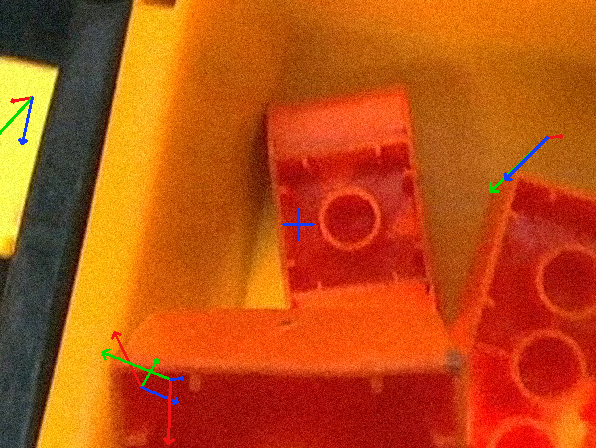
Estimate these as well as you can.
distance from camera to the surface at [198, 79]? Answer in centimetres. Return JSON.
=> {"estimate_cm": 13.4}
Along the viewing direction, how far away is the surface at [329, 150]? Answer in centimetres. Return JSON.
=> {"estimate_cm": 17.6}
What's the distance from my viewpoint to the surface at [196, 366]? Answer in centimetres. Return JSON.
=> {"estimate_cm": 6.7}
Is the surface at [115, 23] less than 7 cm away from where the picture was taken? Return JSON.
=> {"estimate": false}
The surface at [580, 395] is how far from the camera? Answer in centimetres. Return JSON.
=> {"estimate_cm": 14.5}
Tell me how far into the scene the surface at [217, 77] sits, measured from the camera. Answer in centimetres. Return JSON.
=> {"estimate_cm": 14.4}
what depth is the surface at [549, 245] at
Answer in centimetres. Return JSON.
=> {"estimate_cm": 14.9}
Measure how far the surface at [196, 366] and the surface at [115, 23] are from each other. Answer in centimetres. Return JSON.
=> {"estimate_cm": 7.9}
